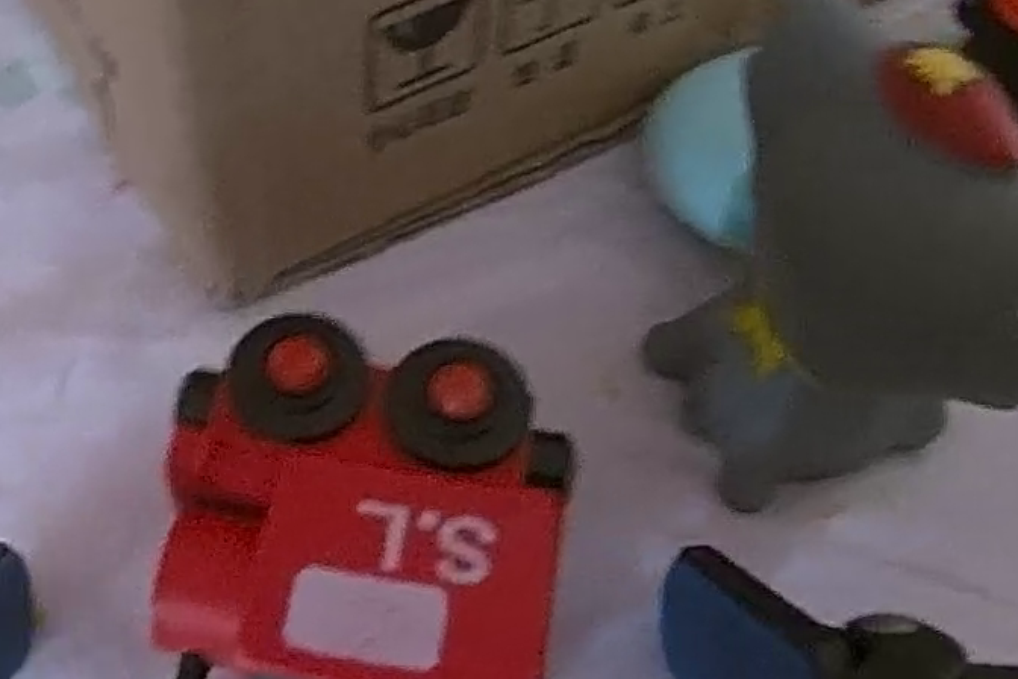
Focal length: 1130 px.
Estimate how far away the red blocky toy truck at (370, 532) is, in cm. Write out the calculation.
Physical size: about 4.8 cm
Edge pixels: (178, 506), (558, 558)
Apparent size = sqrt((558 - 178)^2 + (558 - 506)^2) = 384 px
Depth = focal length * physical size / apparent size = 1130 * 4.8 / 384 = 14.1 cm
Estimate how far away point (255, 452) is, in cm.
14.0
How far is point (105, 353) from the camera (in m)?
0.176
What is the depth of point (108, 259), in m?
0.188
